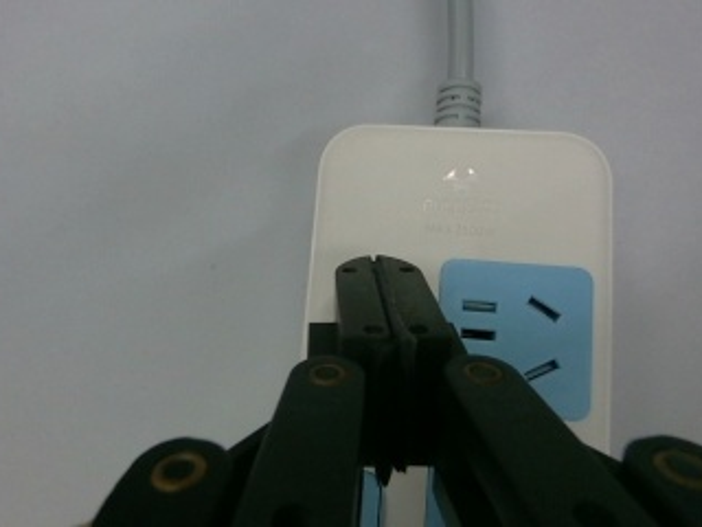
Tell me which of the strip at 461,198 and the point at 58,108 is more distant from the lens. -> The point at 58,108.
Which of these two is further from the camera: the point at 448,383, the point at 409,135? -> The point at 409,135.
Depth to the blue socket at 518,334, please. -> 4.3 inches.
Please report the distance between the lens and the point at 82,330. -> 5.8 inches.
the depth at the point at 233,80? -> 6.2 inches.
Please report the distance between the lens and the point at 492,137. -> 4.6 inches.
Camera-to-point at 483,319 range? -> 4.4 inches.
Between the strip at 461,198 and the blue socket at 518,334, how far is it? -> 1.3 inches.
